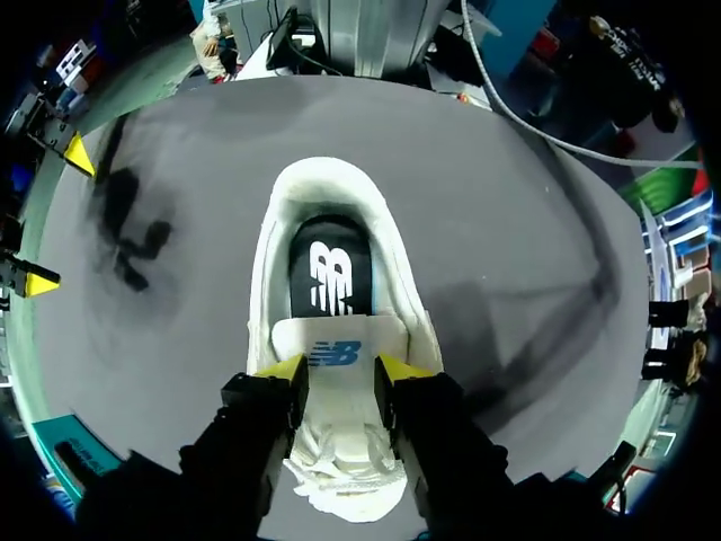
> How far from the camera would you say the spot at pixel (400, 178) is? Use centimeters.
22.8 cm
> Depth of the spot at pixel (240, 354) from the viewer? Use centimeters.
19.1 cm
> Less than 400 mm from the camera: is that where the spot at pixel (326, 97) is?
yes
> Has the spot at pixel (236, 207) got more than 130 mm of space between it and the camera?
yes
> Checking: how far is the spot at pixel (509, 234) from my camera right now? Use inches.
8.9 in
